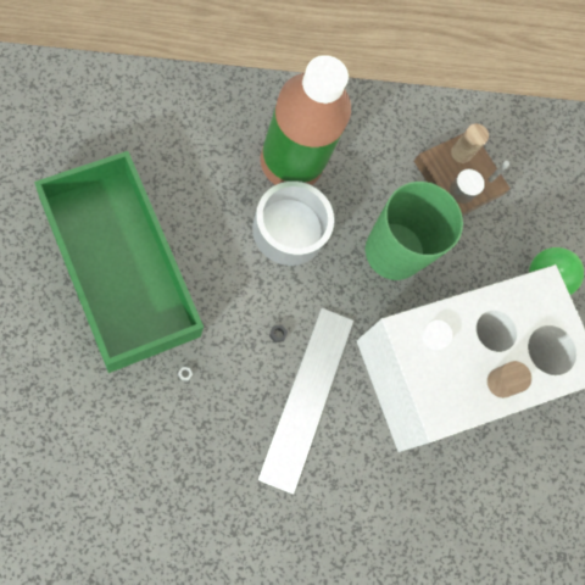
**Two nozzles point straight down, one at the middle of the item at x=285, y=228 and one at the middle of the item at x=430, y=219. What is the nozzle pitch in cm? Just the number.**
9.3

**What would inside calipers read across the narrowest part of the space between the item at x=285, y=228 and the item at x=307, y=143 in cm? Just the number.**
0.6

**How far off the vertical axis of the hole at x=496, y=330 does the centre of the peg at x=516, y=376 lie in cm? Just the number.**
3.9

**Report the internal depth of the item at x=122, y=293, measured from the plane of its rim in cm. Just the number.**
2.9

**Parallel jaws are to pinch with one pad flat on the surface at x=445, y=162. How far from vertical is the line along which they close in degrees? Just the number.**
0

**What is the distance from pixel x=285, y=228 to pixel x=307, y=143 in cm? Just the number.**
9.0

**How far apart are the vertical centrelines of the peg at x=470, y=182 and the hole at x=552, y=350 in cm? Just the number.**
15.7

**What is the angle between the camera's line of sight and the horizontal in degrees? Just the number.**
70

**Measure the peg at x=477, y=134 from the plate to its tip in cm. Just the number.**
3.6

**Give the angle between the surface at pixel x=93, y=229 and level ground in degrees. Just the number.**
0

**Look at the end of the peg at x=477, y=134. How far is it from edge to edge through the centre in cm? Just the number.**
1.9

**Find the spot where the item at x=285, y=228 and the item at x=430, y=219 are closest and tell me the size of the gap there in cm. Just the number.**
3.3

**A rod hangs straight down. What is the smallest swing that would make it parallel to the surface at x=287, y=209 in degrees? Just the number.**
90

